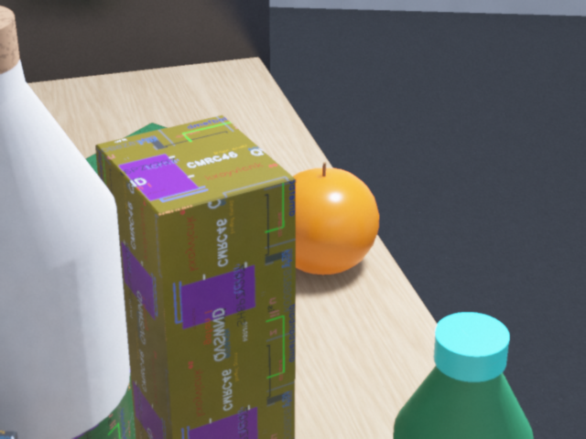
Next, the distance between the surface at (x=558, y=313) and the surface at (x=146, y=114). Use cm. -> 155.3 centimeters
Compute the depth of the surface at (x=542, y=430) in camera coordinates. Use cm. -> 214.3 centimeters
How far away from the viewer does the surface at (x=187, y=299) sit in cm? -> 55.7 centimeters
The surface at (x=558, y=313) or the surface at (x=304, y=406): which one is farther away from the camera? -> the surface at (x=558, y=313)
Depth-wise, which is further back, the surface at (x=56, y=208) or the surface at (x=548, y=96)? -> the surface at (x=548, y=96)
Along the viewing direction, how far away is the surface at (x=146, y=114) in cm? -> 106.7 centimeters
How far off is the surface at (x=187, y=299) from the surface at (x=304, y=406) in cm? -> 19.4 centimeters
